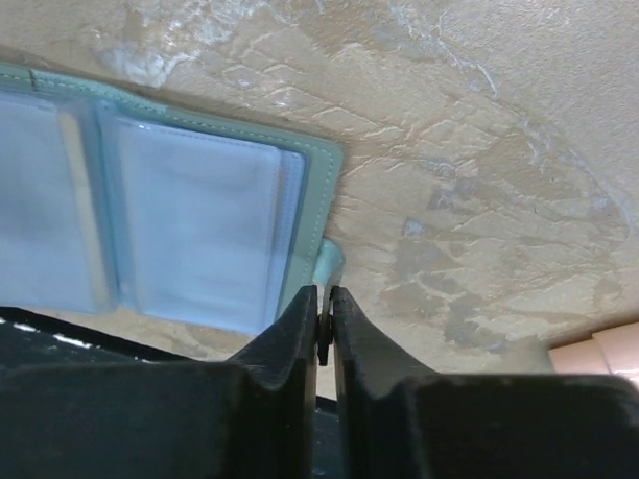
### Depth to the point at (54, 340), please.
21 cm

### Could you tell me how far apart the point at (10, 37) and the point at (339, 80) really are?
10 cm

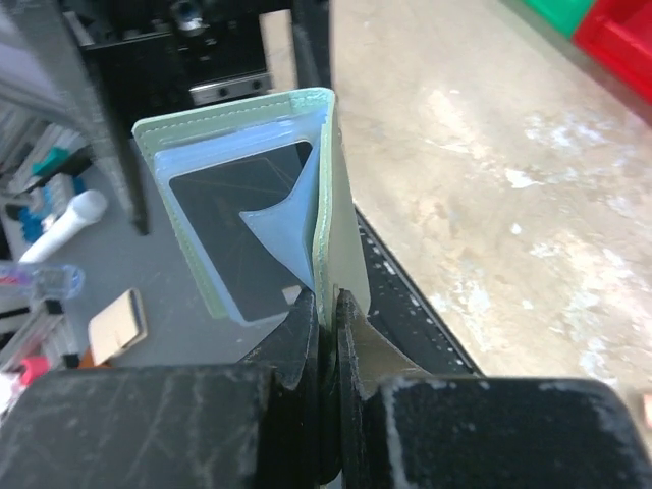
### Depth to the point at (54, 77), please.
16 cm

### Could you tell me how far apart the point at (604, 251) and the point at (631, 105) really are?
13 cm

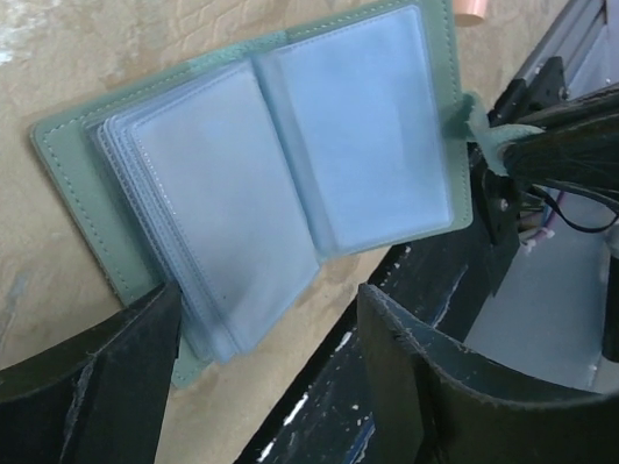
### Depth to the point at (395, 115), please.
17 cm

### Could you tell me how far apart the point at (226, 461) and the point at (607, 361) really are?
81 cm

